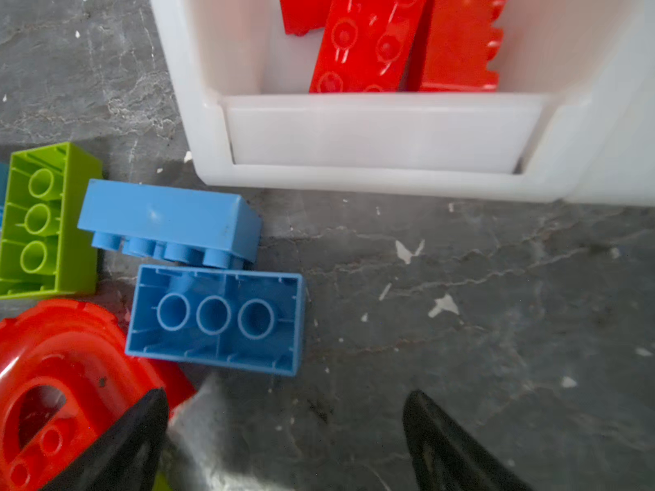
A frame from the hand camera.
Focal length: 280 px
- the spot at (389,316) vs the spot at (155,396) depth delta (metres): 0.035
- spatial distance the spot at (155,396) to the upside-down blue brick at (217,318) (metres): 0.030
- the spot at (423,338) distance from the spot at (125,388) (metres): 0.120
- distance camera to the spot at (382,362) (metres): 0.113
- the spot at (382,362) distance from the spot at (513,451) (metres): 0.050
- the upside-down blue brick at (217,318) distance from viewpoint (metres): 0.099
